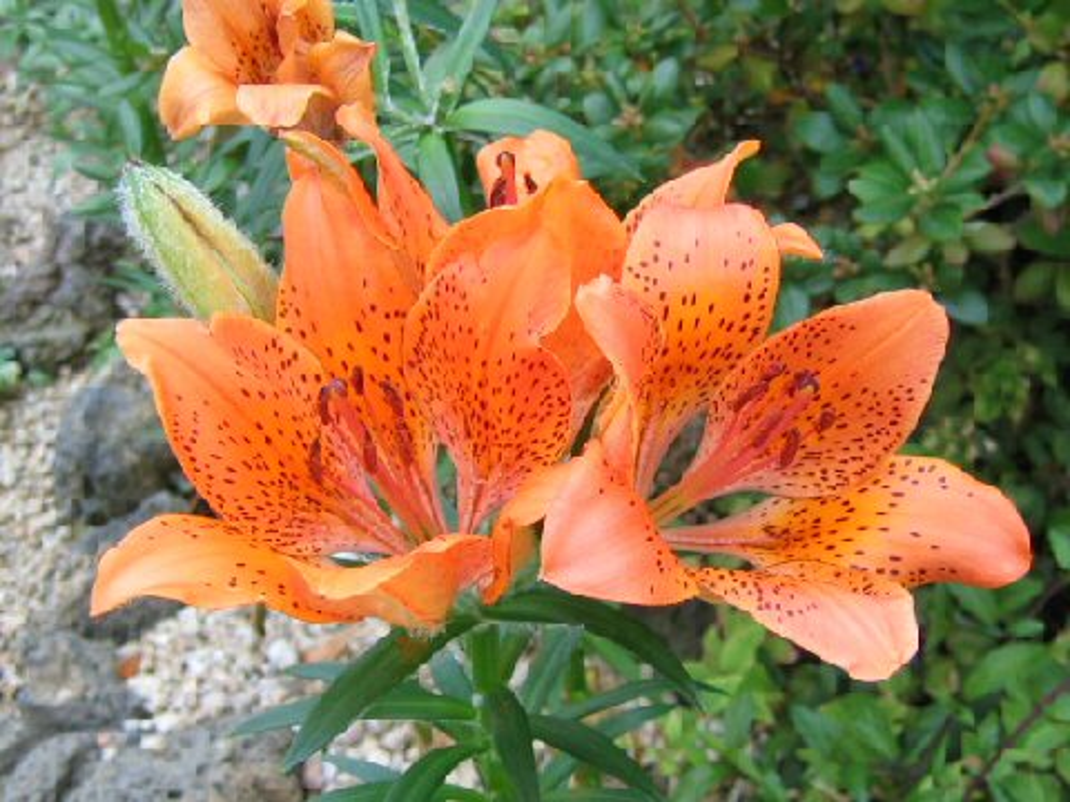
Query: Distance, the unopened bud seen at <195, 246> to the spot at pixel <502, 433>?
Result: 3 in
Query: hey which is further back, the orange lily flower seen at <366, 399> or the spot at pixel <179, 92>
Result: the spot at pixel <179, 92>
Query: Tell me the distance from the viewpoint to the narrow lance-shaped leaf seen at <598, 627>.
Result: 20 in
